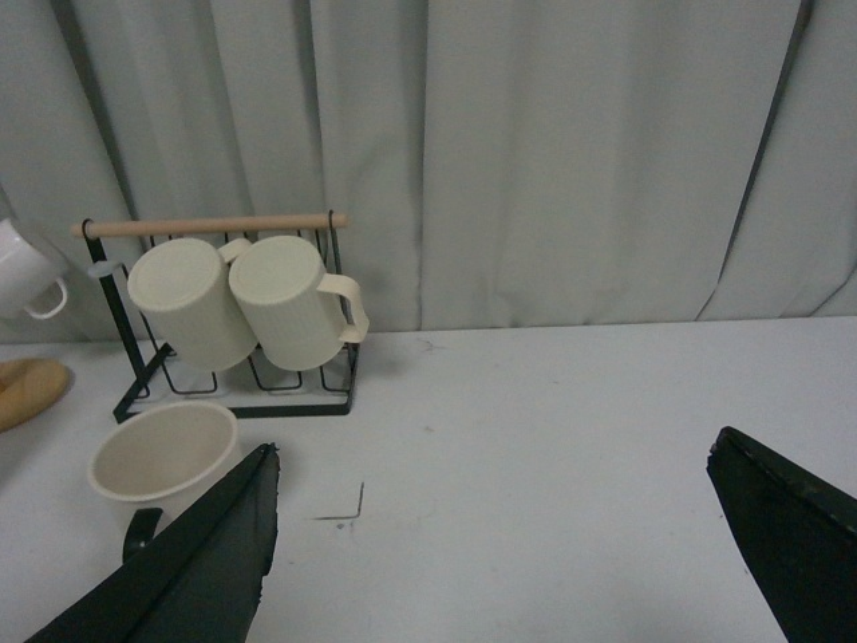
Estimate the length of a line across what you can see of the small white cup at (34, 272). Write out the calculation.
Actual span ≈ 8.1 cm
Opposite edges: (34, 232), (34, 318)
Span in the image = 318 − 232 = 86 px
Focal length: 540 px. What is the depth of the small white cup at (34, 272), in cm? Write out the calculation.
Distance = focal length × actual span / span in the image = 540 × 8.1 / 86 = 50.9 cm
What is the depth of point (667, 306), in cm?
60.5
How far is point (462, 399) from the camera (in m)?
0.52
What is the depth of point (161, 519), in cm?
30.9
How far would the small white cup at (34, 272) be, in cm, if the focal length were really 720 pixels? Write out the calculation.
Distance = focal length × actual span / span in the image = 720 × 8.1 / 86 = 67.8 cm
